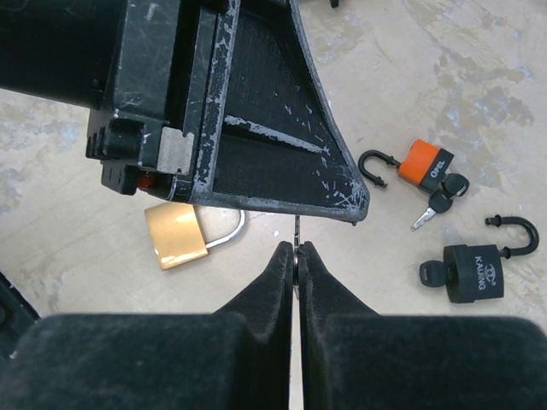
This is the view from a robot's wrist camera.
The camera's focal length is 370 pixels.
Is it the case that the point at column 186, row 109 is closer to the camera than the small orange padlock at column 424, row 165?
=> Yes
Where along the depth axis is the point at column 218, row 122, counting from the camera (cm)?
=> Roughly 9.9 cm
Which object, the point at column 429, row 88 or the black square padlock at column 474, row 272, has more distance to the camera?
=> The point at column 429, row 88
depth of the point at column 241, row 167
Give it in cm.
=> Roughly 11.9 cm
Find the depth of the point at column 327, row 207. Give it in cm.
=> Roughly 14.0 cm
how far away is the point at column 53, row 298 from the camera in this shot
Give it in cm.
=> Roughly 40.0 cm
